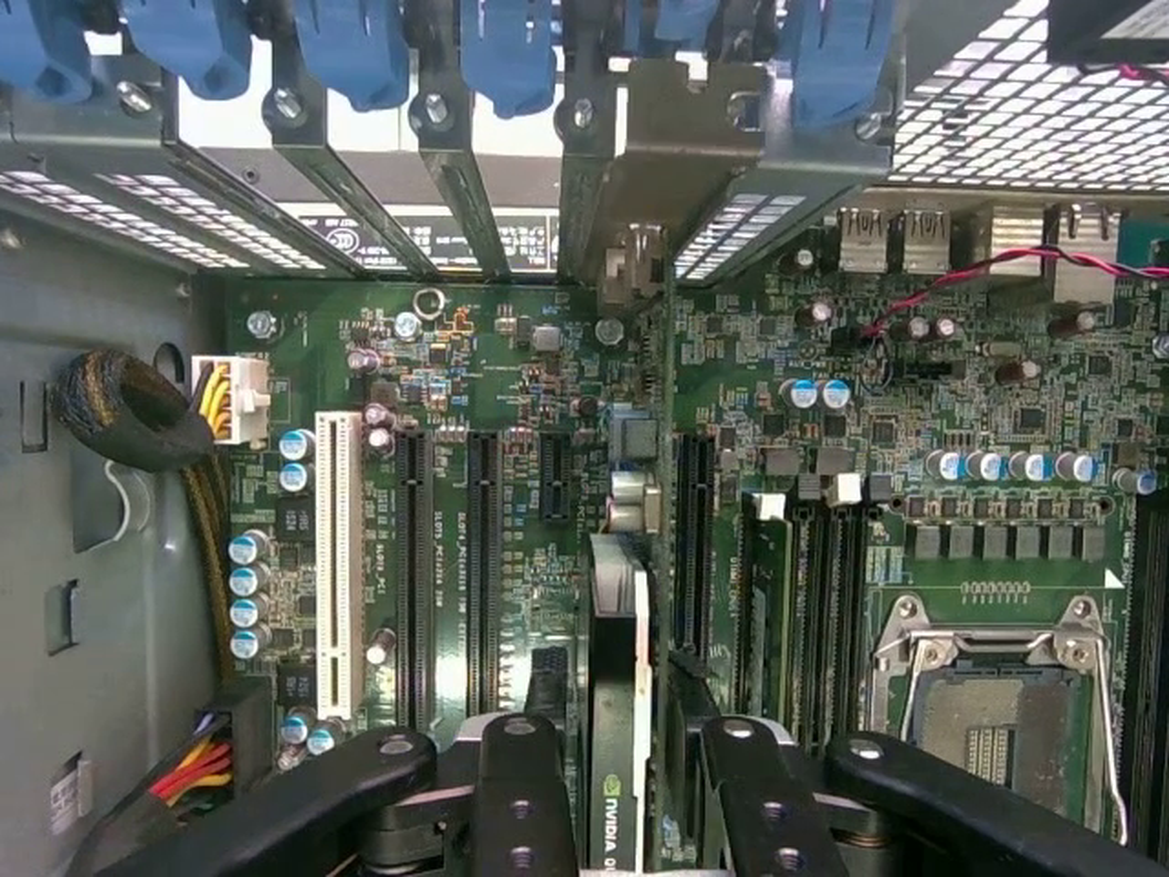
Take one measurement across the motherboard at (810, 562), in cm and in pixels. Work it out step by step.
Actual size ≈ 27.1 cm
Edge pixels: (236, 567), (1135, 560)
Size in the image = √((1135 − 236)² + (567 − 560)²) = 899 px
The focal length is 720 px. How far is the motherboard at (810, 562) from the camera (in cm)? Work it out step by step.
Distance = focal length × actual size / size in the image = 720 × 27.1 / 899 = 21.7 cm
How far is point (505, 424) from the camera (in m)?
0.211
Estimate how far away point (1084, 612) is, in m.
0.221
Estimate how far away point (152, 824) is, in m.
0.161
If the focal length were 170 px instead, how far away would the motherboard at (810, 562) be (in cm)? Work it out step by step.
Distance = focal length × actual size / size in the image = 170 × 27.1 / 899 = 5.1 cm
